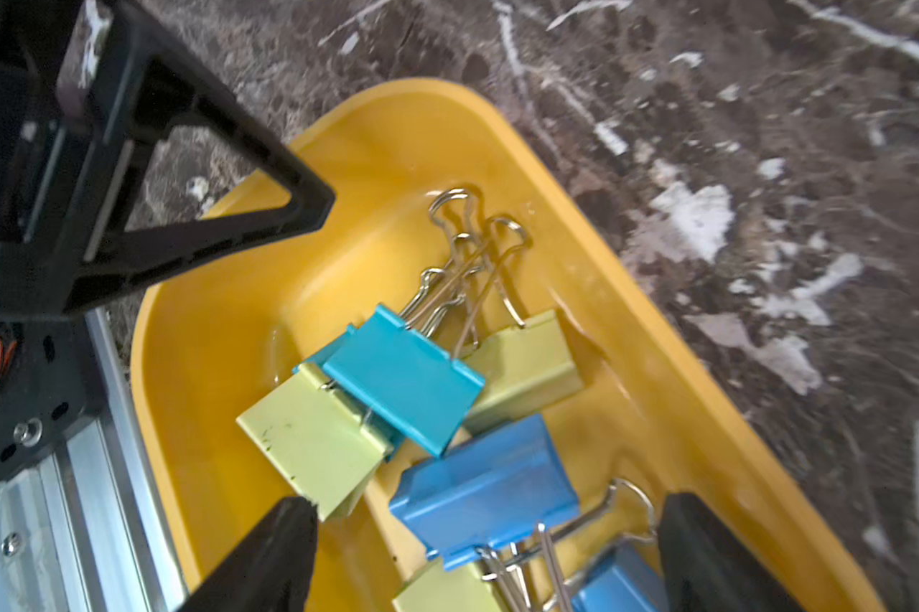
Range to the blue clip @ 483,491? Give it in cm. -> around 15.2 cm
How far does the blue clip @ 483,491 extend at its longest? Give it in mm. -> around 54 mm
